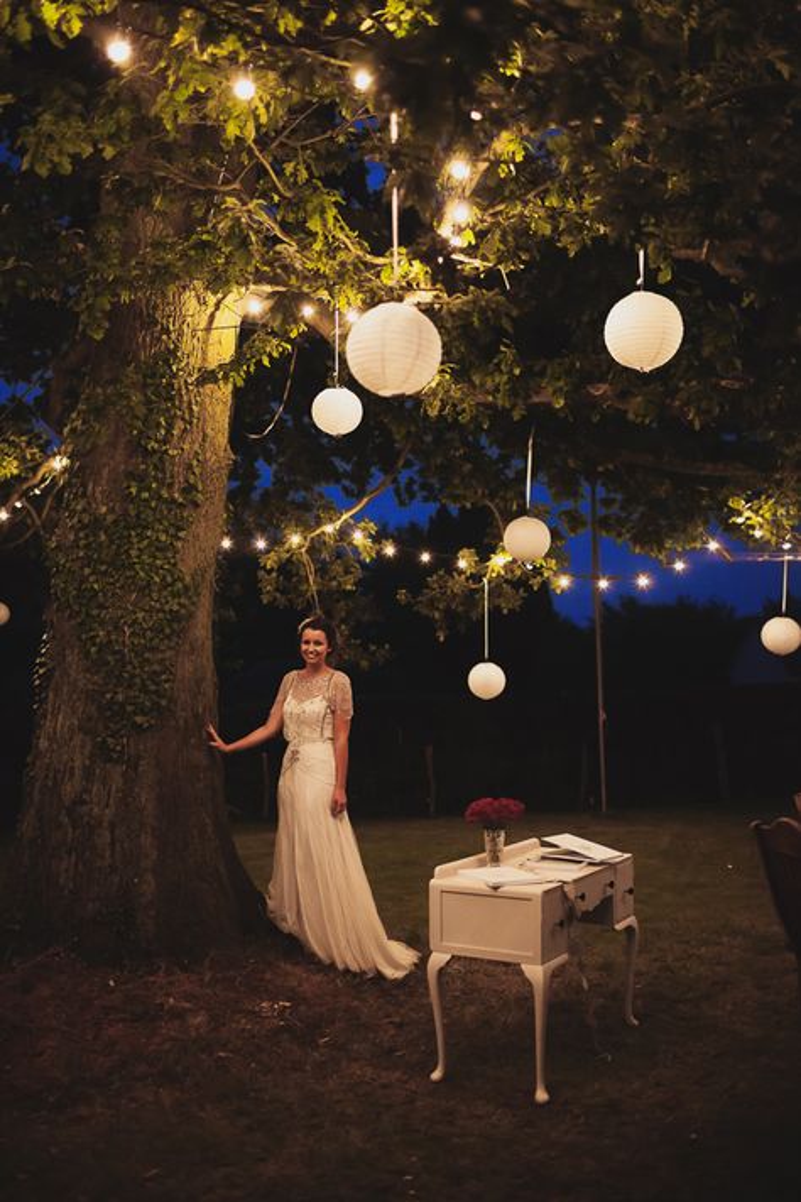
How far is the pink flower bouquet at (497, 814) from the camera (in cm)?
510.9
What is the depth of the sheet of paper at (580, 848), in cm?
537.1
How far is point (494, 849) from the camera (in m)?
5.141
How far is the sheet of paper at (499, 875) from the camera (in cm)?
479.7
